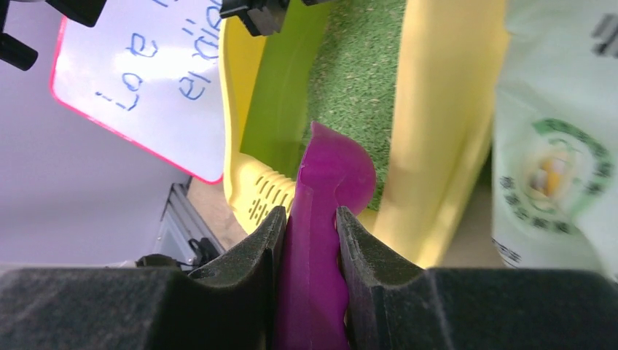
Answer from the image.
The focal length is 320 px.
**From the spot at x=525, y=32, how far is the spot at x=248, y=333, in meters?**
It comes to 0.131 m.

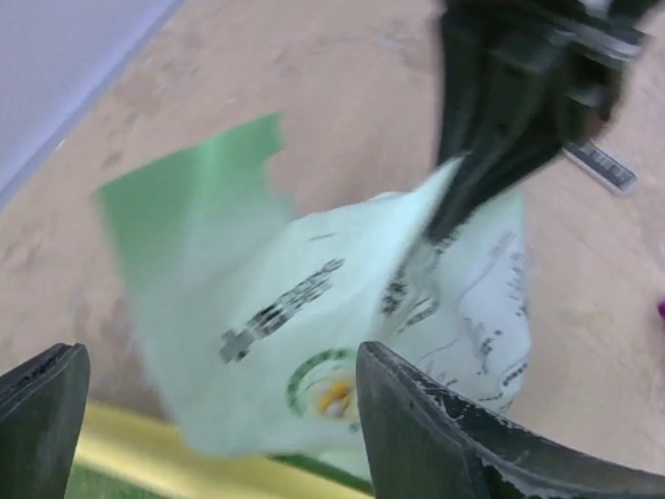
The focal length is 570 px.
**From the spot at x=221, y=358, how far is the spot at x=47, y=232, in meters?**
It comes to 0.362 m.

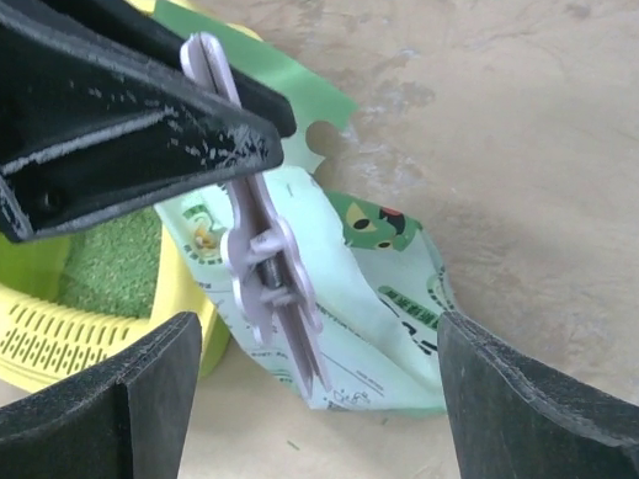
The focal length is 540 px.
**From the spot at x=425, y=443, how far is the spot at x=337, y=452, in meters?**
It comes to 0.073 m.

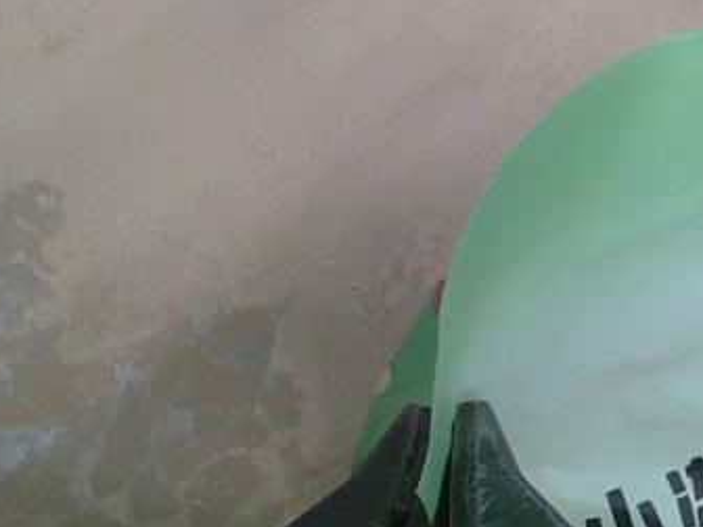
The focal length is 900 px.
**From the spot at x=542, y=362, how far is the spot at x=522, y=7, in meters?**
It comes to 0.304 m.

